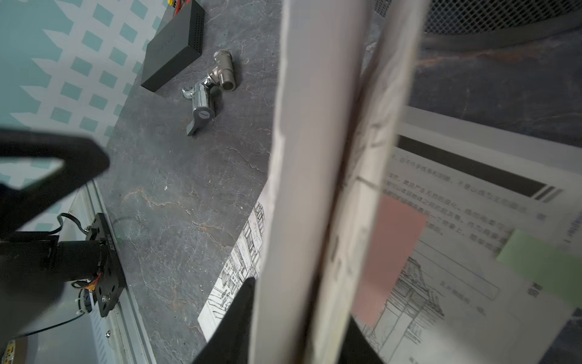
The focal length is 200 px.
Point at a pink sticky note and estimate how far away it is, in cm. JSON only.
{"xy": [401, 221], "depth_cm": 14.6}
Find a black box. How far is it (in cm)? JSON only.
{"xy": [174, 47], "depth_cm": 36.1}
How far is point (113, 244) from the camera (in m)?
0.39
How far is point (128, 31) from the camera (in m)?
0.50
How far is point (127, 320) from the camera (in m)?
0.31
